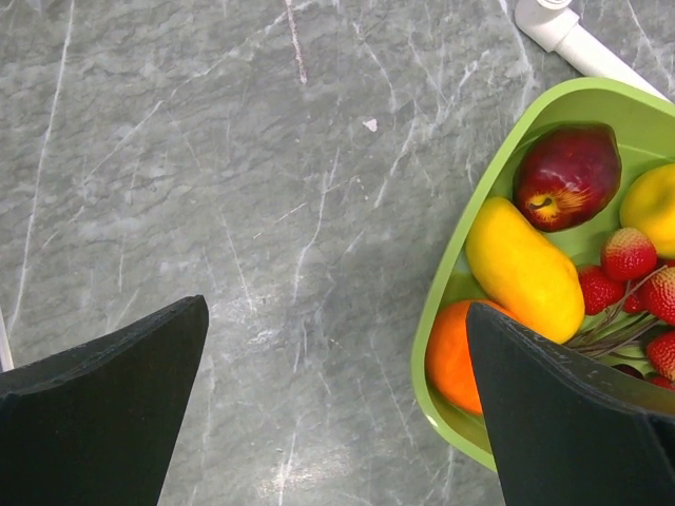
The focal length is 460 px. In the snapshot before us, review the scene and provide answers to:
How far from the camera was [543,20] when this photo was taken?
361 mm

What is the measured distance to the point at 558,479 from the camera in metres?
0.081

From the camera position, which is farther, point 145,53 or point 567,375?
point 145,53

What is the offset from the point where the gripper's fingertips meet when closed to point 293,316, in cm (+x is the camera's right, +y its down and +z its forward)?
(-3.5, 3.3, 22.2)

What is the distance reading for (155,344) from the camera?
11.3 centimetres

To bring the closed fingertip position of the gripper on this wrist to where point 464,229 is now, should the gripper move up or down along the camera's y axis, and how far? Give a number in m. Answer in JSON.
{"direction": "up", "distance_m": 0.034}

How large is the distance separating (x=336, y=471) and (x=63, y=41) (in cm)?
41.8

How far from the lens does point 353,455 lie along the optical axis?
36.6 cm

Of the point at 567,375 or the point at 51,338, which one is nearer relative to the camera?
the point at 567,375

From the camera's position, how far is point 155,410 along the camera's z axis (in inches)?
4.48

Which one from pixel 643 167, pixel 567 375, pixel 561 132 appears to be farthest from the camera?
pixel 643 167

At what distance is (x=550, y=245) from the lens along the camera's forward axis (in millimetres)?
331

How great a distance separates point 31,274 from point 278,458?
0.247 meters

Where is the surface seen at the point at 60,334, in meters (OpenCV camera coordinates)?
(-0.220, 0.065, 0.367)

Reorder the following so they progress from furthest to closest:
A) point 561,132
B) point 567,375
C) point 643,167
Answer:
point 643,167
point 561,132
point 567,375

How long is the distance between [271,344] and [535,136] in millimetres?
264

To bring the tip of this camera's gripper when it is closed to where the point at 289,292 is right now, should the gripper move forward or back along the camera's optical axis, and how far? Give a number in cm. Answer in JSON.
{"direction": "forward", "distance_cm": 22.4}

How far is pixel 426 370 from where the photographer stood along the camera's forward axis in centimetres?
32.6

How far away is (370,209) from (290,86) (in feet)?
0.403

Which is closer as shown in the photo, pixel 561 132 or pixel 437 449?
pixel 561 132

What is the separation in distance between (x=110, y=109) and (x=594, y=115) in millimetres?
382

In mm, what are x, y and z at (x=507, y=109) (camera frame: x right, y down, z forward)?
(147, -124, 386)

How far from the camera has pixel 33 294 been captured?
36.9 centimetres

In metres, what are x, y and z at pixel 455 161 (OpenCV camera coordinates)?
(0.100, -0.077, 0.382)

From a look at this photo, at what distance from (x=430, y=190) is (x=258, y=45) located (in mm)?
189

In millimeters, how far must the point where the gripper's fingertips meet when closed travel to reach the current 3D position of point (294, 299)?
227

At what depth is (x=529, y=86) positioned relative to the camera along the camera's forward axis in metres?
0.388
